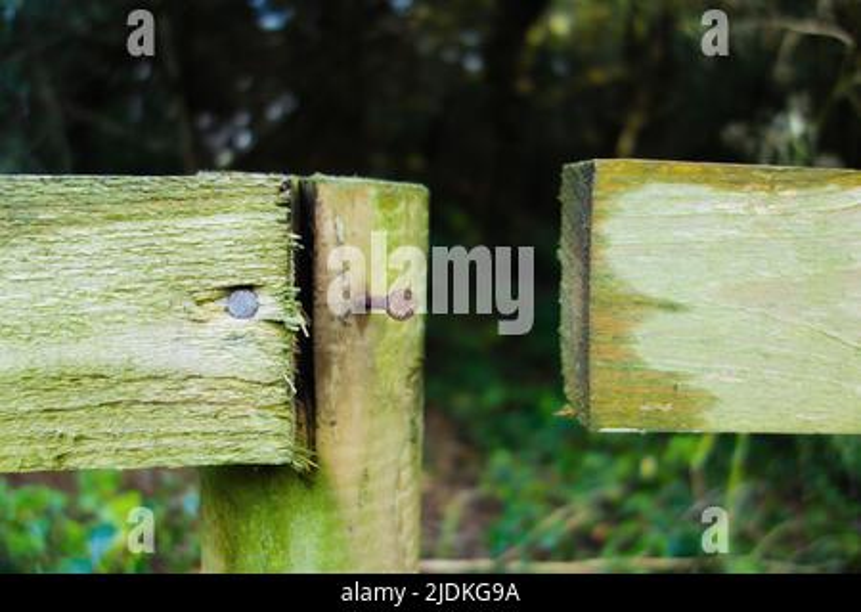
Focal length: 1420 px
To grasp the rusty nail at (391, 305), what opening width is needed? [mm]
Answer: 9 mm.
